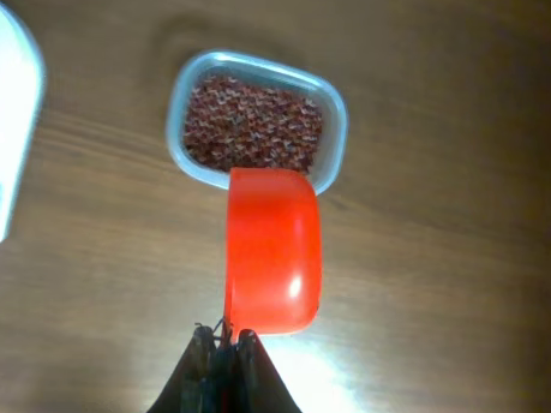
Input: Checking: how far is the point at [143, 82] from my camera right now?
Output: 0.39 m
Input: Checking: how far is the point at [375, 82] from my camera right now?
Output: 0.47 m
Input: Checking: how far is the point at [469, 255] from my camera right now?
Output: 0.51 m
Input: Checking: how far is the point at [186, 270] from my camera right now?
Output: 0.40 m
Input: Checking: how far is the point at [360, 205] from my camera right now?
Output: 0.46 m
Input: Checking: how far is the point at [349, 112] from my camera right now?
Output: 0.46 m
